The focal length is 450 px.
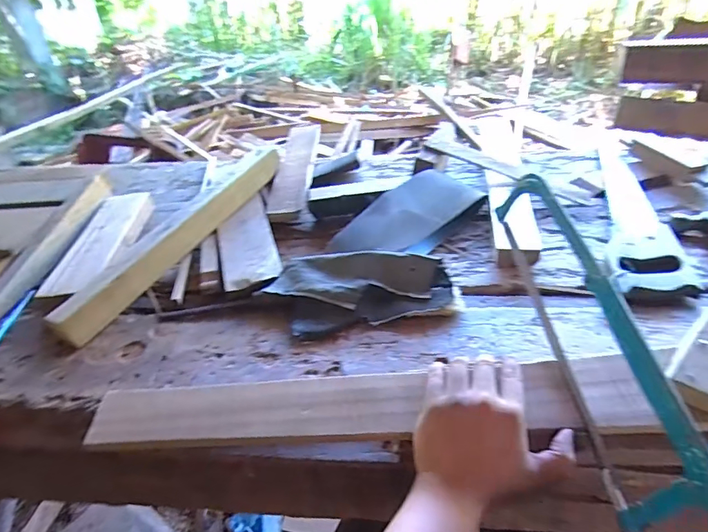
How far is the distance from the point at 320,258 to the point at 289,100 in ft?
7.630

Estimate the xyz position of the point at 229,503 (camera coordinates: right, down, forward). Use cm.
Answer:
(-13.7, 26.0, 49.8)

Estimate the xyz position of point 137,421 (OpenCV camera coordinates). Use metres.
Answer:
(-0.219, 0.157, 0.458)

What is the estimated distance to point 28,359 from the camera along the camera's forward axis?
0.573 metres

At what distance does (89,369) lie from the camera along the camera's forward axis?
544 mm

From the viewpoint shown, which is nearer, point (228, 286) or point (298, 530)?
point (228, 286)

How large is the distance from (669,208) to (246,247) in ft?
2.166

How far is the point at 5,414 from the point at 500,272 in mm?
631

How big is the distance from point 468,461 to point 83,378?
443mm

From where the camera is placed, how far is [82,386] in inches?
20.60

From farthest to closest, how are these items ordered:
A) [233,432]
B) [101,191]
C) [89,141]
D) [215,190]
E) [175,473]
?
[89,141] > [101,191] > [215,190] > [175,473] > [233,432]

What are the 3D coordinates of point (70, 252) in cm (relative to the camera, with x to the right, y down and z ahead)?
(-43.5, -2.1, 69.7)

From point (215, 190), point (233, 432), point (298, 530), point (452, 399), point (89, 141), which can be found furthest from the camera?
point (89, 141)

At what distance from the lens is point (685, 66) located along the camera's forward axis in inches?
61.88

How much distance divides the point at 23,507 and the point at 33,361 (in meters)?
0.778

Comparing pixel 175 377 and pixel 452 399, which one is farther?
pixel 175 377

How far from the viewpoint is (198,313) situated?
2.003 feet

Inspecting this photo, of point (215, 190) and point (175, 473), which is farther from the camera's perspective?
point (215, 190)

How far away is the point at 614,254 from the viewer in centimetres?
60.6

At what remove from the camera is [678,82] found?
1621 mm

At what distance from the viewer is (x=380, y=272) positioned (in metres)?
0.586

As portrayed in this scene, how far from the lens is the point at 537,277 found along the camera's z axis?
23.96 inches

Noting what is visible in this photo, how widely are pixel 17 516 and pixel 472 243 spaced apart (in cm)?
120.6
